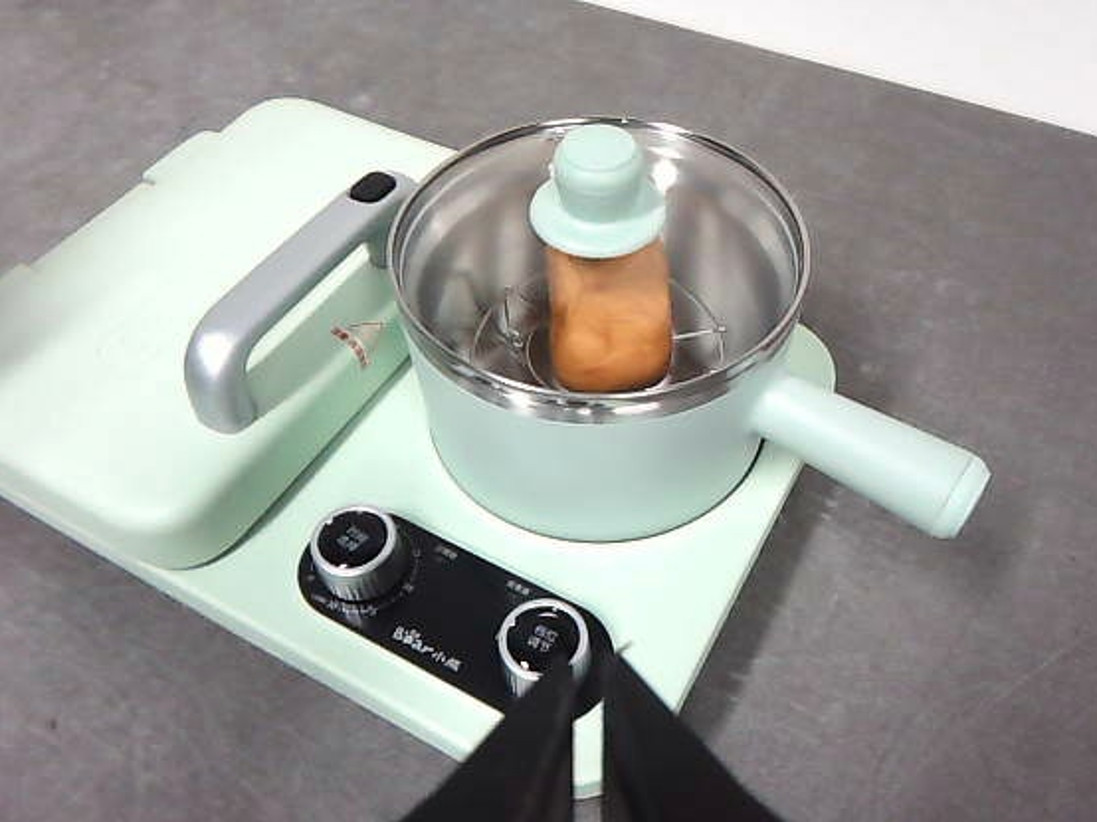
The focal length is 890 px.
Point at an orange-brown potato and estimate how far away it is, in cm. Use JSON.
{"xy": [610, 306], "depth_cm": 33.2}
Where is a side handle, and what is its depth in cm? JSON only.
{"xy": [359, 216], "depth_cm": 37.8}
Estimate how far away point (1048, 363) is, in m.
0.497
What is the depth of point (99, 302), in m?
0.406
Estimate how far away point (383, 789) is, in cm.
36.5
